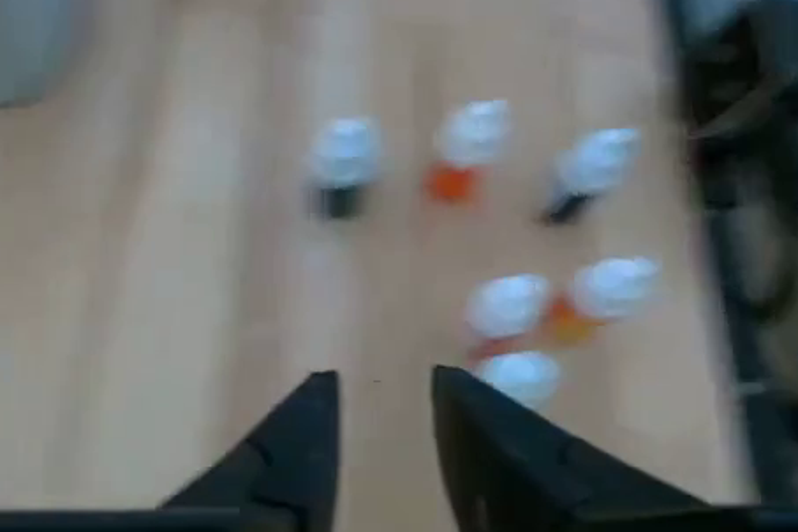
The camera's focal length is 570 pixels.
If pixels are streamed from the bottom row upward, does the white-capped dropper bottle at x=346, y=150 arrive after the white ribbed cap at x=509, y=300?

yes

If the photo were rotated 90 degrees clockwise, which would be further right: the white-capped dropper bottle at x=346, y=150 or the white ribbed cap at x=509, y=300?

the white-capped dropper bottle

Seen from behind a backlit sign showing this photo, does the white-capped dropper bottle at x=346, y=150 appear to the left or right of the white ribbed cap at x=509, y=300?

right

In a mirrored copy of the camera image, which side of the white ribbed cap at x=509, y=300 would the white-capped dropper bottle at x=346, y=150 appear on: left or right?

right

